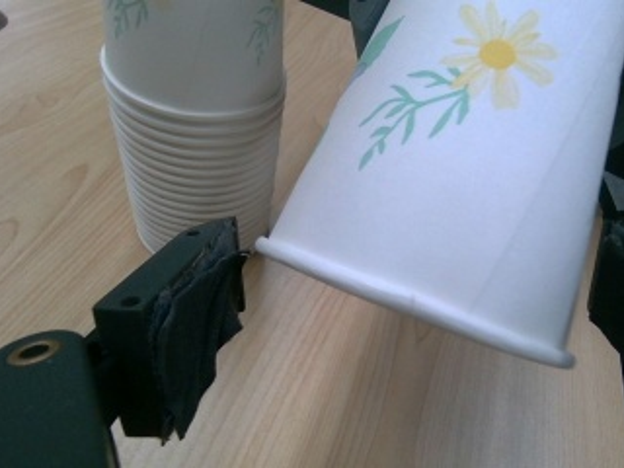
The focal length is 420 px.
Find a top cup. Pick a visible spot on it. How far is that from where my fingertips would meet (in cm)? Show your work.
Where the fingertips would meet: at (412, 258), depth ≈ 11.2 cm
Top cup: at (192, 51), depth ≈ 14.1 cm
Ahead = object depth − fingertip depth = 14.1 − 11.2 = 2.9 cm
Right of the fingertips ≈ -7.1 cm
Down from the fingertips ≈ -6.8 cm
Straight-line distance = √(ahead² + right² + down²) = √(2.9² + (-7.1)² + (-6.8)²) = 10.2 cm
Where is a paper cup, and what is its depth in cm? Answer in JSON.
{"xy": [435, 219], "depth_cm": 7.0}
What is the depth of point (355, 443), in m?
0.19
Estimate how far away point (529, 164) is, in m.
0.07
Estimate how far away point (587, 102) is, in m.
0.08
